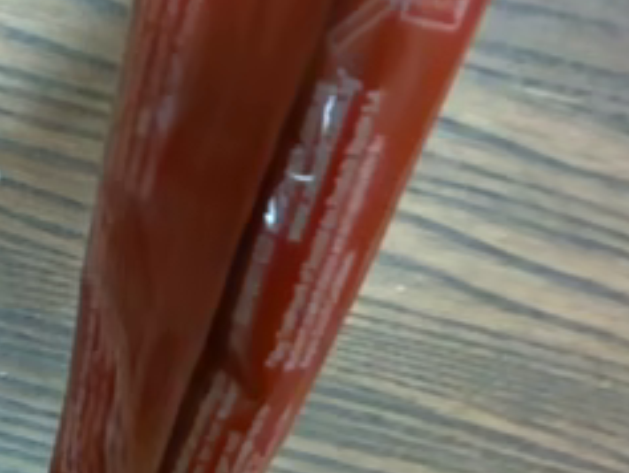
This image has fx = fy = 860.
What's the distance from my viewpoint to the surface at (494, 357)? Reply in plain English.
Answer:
The surface at (494, 357) has a depth from the camera of 0.200 m.
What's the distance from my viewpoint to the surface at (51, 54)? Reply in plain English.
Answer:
The surface at (51, 54) has a depth from the camera of 0.172 m.
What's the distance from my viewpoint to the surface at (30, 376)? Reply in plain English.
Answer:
The surface at (30, 376) has a depth from the camera of 0.177 m.
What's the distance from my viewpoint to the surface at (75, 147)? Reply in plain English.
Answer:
The surface at (75, 147) has a depth from the camera of 0.175 m.
